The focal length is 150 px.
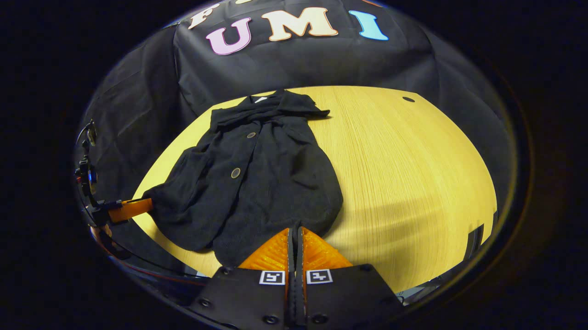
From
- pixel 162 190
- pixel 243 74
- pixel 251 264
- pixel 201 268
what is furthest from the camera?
pixel 243 74

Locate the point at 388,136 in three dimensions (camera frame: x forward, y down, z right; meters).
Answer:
(0.269, -0.107, 0.214)

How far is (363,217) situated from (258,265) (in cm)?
15.0

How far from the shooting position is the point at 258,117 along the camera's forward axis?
0.348 meters

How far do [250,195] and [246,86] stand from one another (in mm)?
800

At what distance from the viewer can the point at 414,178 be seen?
0.192 m

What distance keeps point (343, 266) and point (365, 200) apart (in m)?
0.137

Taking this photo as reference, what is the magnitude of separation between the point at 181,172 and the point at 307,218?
29.8 cm

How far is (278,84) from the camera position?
67.0 centimetres

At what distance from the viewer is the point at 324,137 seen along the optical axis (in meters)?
0.299

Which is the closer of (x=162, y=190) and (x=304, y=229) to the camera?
(x=304, y=229)

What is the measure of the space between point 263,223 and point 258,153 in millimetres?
156

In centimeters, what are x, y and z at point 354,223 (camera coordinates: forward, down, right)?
(17.5, 6.5, 8.2)

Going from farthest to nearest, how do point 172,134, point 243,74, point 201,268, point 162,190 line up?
1. point 172,134
2. point 243,74
3. point 162,190
4. point 201,268

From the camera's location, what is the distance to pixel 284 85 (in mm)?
674

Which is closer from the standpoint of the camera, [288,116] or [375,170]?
[375,170]

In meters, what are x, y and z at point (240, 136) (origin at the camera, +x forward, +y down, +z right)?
(0.333, -0.115, -0.119)

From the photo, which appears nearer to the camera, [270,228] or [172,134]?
[270,228]

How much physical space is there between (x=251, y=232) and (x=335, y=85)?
2.759 ft

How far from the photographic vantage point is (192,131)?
0.470 metres

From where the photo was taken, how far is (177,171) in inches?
11.26

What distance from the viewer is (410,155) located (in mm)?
224

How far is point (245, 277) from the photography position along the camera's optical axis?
64 millimetres
